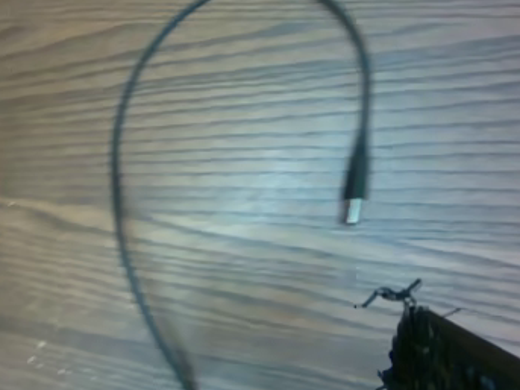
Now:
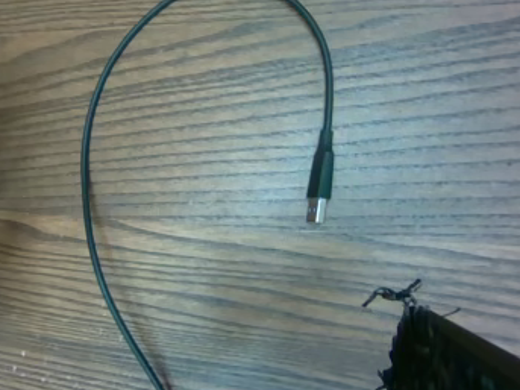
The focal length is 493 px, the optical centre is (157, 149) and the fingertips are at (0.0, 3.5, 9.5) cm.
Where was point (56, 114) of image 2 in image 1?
[86, 104]
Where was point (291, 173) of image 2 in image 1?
[325, 174]
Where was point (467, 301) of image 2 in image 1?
[498, 308]
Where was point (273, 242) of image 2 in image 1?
[304, 241]
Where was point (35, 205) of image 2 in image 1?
[60, 194]
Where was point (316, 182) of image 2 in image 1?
[350, 184]
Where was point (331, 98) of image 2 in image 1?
[368, 101]
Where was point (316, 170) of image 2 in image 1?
[350, 172]
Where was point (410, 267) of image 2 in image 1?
[441, 272]
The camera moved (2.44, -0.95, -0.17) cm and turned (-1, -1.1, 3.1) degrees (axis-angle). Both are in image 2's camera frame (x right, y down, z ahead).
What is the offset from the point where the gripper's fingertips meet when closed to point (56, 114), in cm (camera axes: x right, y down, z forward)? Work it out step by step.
Match in image 1: (86, 104)
Lens distortion: small
Corrected for the turn = (86, 104) rotated by (1, 1.1, -3.1) degrees = (93, 99)
Parallax in x = 93 - 56 = 37 px
Pixels from centre = 93 - 157 = -64 px
Depth = (focal length * move right - pixels from centre * move ahead) / parallax = (493 * 2.44 - (-64) * (-0.17)) / 37 = (1202.92 - 10.88) / 37 = 1192.04 / 37 = 32.2 cm
Right of the camera = (x - centre x) * depth / focal length = (56 - 157) * 32.2 / 493 = -6.6 cm
Down from the camera = (y - centre y) * depth / focal length = (114 - 149) * 32.2 / 493 = -2.3 cm
Offset = (right, down, depth) - fingertips = (-6.6, -2.3, 32.2) - (0.0, 3.5, 9.5) = (-6.6, -5.8, 22.7) cm
Between the fingers? no
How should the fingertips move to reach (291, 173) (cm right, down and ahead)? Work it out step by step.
Match in image 1: (325, 174)
Lens distortion: small
Corrected for the turn = (325, 174) rotated by (1, 1.1, -3.1) degrees = (336, 156)
Parallax in x = 336 - 291 = 45 px
Pixels from centre = 336 - 157 = 179 px
Depth = (focal length * move right - pixels from centre * move ahead) / parallax = (493 * 2.44 - 179 * (-0.17)) / 45 = (1202.92 - (-30.43)) / 45 = 1233.35 / 45 = 27.4 cm
Right of the camera = (x - centre x) * depth / focal length = (291 - 157) * 27.4 / 493 = 7.4 cm
Down from the camera = (y - centre y) * depth / focal length = (173 - 149) * 27.4 / 493 = 1.3 cm
Offset = (right, down, depth) - fingertips = (7.4, 1.3, 27.4) - (0.0, 3.5, 9.5) = (7.4, -2.2, 17.9) cm
Between the fingers? no
